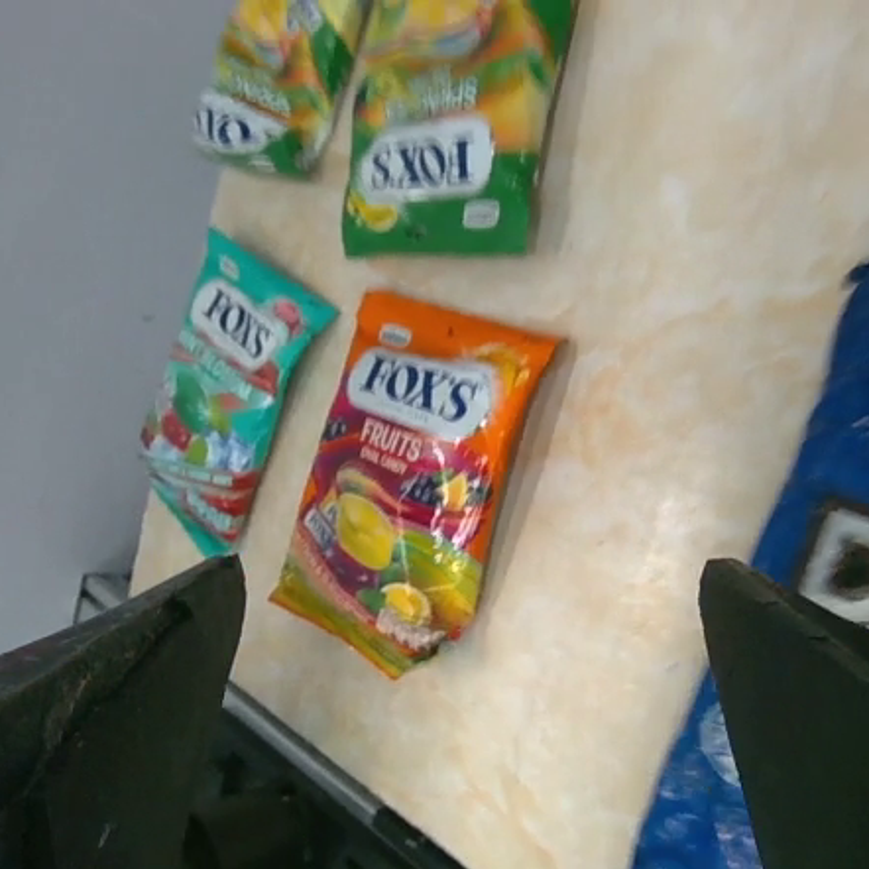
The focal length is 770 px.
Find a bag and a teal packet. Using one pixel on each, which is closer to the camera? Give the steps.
Bag: pixel (409, 466), depth ~ 35.9 cm
Teal packet: pixel (209, 427), depth ~ 47.1 cm
Depths: 35.9 < 47.1
Answer: bag
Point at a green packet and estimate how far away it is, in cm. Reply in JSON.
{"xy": [455, 99], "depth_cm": 35.5}
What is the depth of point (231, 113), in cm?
48.2
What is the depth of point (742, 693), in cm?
13.0
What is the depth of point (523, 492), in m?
0.350
